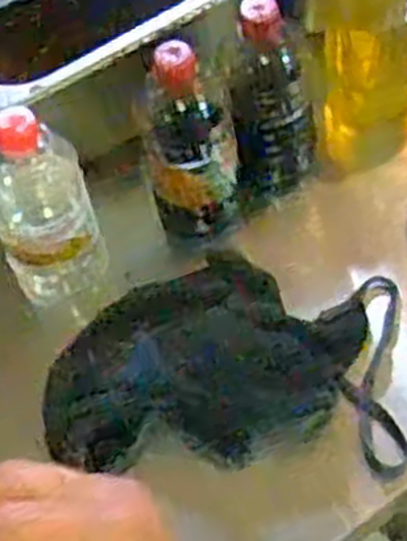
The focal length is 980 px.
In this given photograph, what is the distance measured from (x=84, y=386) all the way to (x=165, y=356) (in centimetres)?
5.9

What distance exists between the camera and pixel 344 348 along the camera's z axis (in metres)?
0.700

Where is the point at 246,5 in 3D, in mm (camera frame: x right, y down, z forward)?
(30, -187, 677)

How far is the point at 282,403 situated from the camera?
0.695 metres

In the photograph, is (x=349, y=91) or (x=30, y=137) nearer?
(x=30, y=137)

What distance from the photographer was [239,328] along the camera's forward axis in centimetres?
70.5

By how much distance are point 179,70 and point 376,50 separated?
0.183m

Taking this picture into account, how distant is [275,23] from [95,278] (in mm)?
248

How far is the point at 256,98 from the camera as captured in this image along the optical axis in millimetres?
714

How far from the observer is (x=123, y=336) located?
0.705 metres

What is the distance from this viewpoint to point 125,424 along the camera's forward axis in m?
0.695

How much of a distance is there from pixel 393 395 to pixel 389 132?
0.266 m

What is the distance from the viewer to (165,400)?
2.297 feet

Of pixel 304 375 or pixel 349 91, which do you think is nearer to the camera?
pixel 304 375

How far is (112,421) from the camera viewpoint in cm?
69.4

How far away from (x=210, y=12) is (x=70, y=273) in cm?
22.9

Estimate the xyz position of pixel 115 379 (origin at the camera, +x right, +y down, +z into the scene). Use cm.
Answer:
(-6.1, 7.6, 69.9)

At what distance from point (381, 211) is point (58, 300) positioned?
10.67 inches

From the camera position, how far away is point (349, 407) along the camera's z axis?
68.2cm

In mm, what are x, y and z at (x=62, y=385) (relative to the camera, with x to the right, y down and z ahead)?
(-97, 79, 694)
